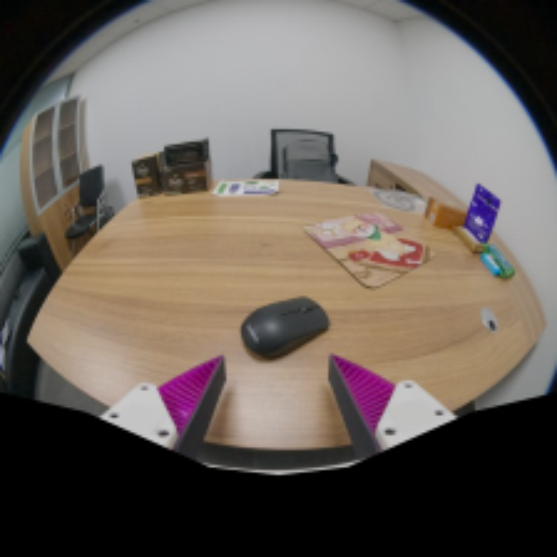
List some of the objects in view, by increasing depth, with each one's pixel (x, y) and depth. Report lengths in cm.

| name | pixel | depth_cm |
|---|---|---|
| black computer mouse | [277, 329] | 23.0 |
| colorful mouse pad | [366, 244] | 41.3 |
| orange box | [438, 215] | 50.4 |
| black cardboard box | [145, 170] | 54.9 |
| black cardboard box | [182, 177] | 57.5 |
| black chair | [312, 155] | 116.7 |

